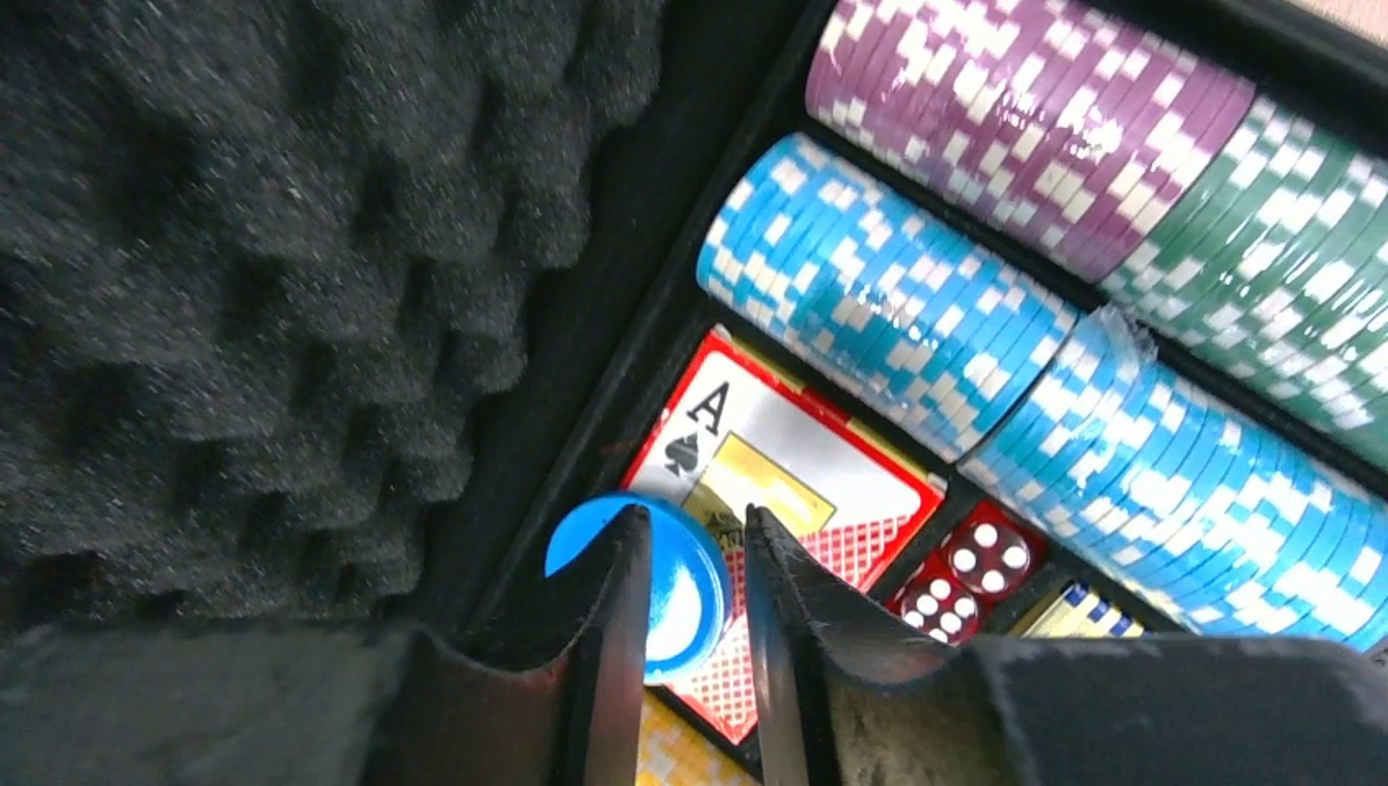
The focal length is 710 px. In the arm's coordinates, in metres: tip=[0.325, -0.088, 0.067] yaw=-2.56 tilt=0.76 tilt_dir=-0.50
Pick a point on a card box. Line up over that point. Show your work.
Card box: pixel (770, 464)
Going straight down, the gripper lands at: (744, 494)
Error right in the picture ≈ 0.005 m
Error up in the picture ≈ 0.008 m
Picture right, in the arm's axes = (cos(yaw), sin(yaw)) = (cos(-2.56), sin(-2.56)) = (-0.836, -0.549)
Picture up, in the arm's axes = (-sin(yaw), cos(yaw)) = (0.549, -0.836)
Move = error right × picture right + error up × picture up = 0.005 × (-0.836, -0.549) + 0.008 × (0.549, -0.836) = (0.000, -0.009) m
Target = tip + move = (0.325, -0.088) + (0.000, -0.009) = (0.325, -0.097) m
Length of the move = √(0.000² + (-0.009)²) = 0.009 m
Lined up before moving (within 0.02 m)? 0.009 < 0.02, so yes
